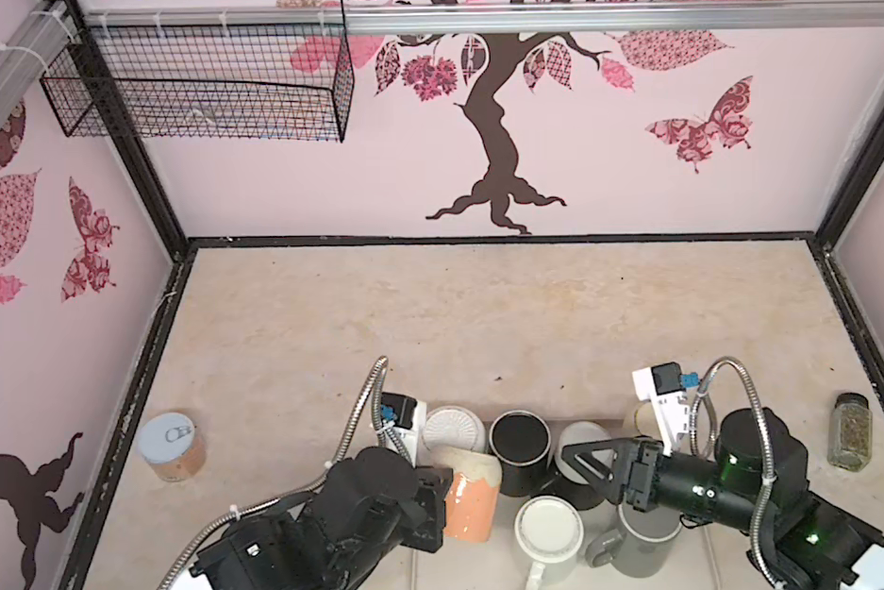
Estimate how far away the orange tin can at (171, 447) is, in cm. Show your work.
Edge pixels: (171, 410), (171, 484)
True span: about 10.0 cm
Span in the image = 484 - 410 = 74 px
Focal length: about 680 px
Distance from the camera = focal length * true span / span in the image = 680 * 10.0 / 74 = 91.9 cm
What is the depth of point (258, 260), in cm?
121.6
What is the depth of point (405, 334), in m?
1.107
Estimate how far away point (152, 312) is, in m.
1.189
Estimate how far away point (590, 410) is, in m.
1.016
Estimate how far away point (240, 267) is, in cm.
121.3
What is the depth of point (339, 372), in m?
1.062
